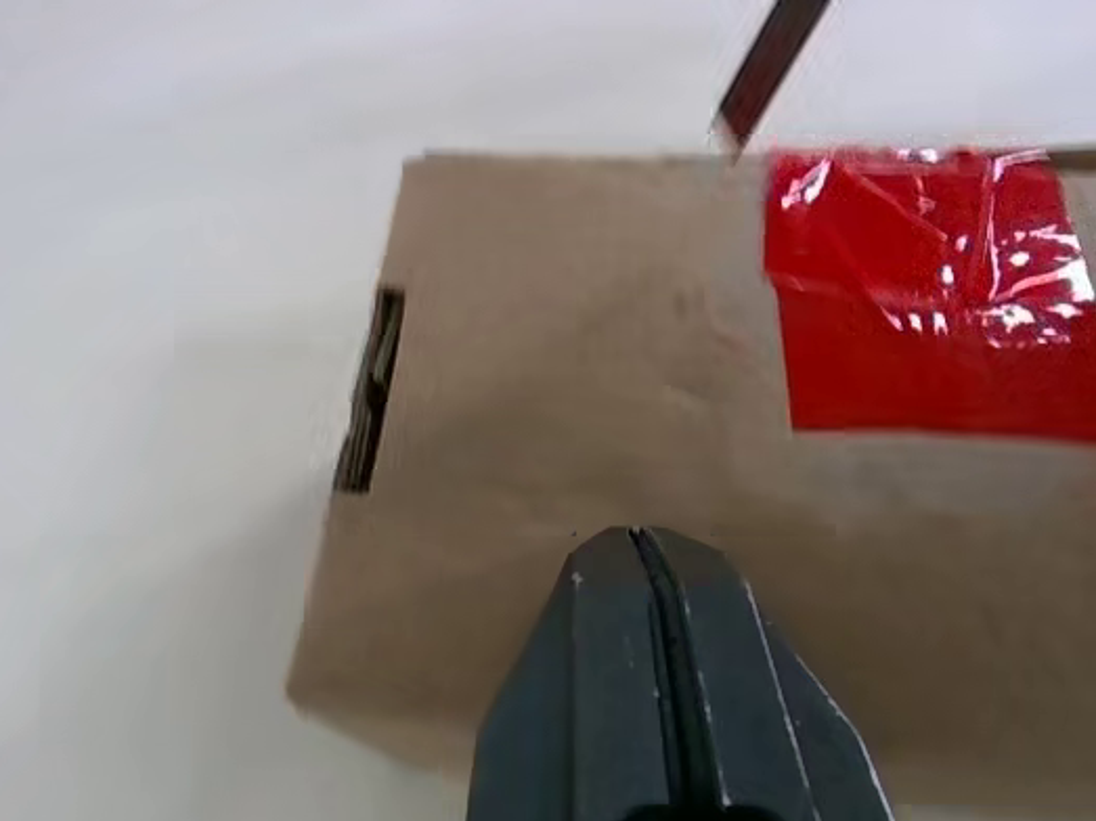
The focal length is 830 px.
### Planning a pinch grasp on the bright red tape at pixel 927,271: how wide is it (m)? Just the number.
0.042

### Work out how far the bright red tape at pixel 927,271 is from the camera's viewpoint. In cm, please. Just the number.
11.3

